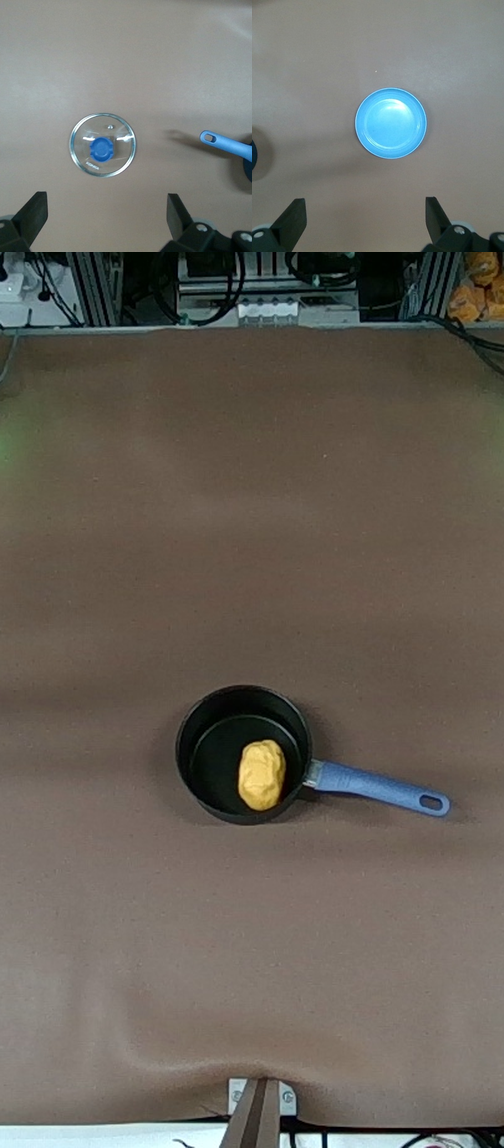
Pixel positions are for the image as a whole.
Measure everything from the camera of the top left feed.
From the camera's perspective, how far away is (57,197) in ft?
1.792

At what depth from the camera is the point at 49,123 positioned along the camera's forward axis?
1.727 ft

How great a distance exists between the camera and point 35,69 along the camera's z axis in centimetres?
51.2

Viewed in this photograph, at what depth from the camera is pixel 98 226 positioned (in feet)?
1.839

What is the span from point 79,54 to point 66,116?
6.42 inches

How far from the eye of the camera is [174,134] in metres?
0.549

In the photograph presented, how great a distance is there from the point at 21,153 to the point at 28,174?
0.060 m

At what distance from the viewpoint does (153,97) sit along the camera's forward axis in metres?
0.536

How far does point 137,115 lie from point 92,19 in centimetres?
26.7

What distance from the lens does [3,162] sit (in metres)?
0.528

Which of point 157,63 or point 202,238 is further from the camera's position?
point 157,63

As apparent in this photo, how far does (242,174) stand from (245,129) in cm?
12.5

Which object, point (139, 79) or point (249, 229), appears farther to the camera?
point (249, 229)

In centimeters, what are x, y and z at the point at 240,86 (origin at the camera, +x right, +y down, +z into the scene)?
(30.5, -10.6, 54.8)

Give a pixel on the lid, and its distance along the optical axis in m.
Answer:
(102,145), 0.485 m

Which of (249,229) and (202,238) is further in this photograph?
(249,229)

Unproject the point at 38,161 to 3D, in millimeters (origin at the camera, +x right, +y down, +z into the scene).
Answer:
(-233, 95, 534)

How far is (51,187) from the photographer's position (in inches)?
21.35
